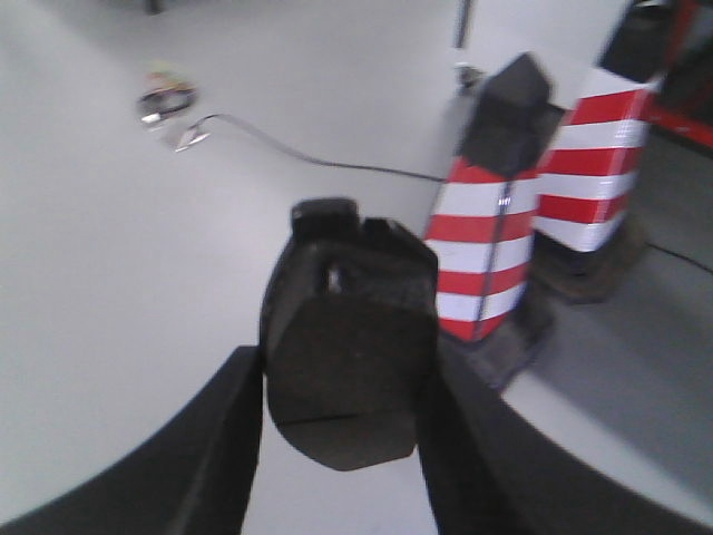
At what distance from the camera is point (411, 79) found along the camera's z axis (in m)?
2.037

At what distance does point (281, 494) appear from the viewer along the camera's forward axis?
41.95 inches

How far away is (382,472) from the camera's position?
108.1cm

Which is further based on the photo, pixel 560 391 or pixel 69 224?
pixel 69 224

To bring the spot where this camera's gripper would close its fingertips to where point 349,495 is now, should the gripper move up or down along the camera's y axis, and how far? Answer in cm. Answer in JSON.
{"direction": "down", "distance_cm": 45.3}

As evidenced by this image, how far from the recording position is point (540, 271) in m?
1.353

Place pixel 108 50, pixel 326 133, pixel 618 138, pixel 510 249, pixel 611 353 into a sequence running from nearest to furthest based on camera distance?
1. pixel 510 249
2. pixel 618 138
3. pixel 611 353
4. pixel 326 133
5. pixel 108 50

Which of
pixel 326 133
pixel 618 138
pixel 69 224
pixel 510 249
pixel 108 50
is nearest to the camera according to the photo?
pixel 510 249

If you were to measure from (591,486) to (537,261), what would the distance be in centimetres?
137.7

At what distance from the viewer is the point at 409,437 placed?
0.147 metres

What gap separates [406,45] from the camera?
2.204 metres

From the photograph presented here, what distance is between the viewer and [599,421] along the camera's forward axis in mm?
1141

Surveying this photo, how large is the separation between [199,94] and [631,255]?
1.493 metres

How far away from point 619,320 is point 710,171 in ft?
2.250

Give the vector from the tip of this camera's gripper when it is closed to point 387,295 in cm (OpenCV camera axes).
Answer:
(1.0, -1.8, 0.6)

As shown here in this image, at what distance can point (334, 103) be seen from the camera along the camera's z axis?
1.945m

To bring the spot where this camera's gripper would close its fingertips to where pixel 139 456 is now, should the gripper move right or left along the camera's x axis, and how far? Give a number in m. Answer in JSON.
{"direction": "left", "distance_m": 0.033}

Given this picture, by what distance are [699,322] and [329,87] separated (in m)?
1.368

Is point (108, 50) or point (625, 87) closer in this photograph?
point (625, 87)

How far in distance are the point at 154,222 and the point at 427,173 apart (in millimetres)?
816

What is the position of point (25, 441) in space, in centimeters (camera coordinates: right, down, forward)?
(-65.5, 40.7, 114.5)

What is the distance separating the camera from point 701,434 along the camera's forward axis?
113.1cm

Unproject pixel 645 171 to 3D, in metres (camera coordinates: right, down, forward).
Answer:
(0.905, -0.220, 1.653)

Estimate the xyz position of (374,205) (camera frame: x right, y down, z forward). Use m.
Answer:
(0.094, -0.113, 1.593)

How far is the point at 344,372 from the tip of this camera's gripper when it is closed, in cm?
1.5

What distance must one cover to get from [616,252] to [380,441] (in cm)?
142.5

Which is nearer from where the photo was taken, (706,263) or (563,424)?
(563,424)
